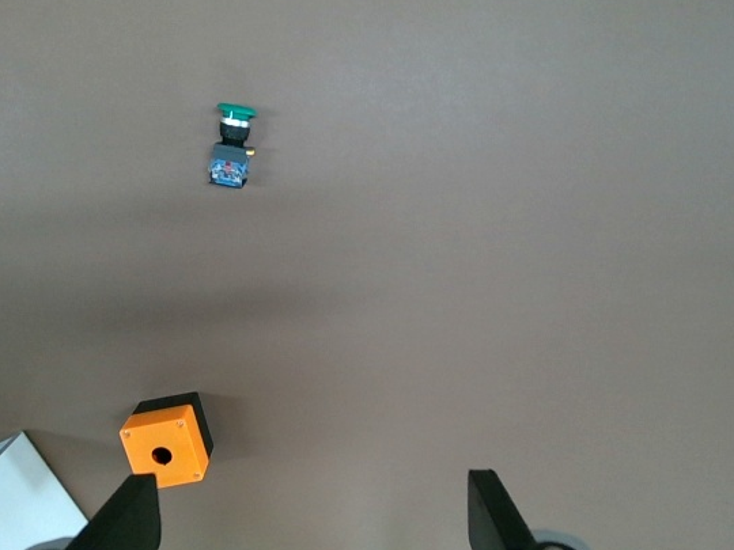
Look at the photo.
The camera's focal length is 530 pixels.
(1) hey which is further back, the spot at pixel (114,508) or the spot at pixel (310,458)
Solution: The spot at pixel (310,458)
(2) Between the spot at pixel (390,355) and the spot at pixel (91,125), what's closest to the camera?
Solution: The spot at pixel (91,125)
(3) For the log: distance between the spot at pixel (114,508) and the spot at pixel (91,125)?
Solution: 0.500 meters
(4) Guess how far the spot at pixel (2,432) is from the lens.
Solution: 0.597 meters
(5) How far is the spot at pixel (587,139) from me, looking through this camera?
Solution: 0.566 meters
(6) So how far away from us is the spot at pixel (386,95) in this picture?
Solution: 0.539 meters
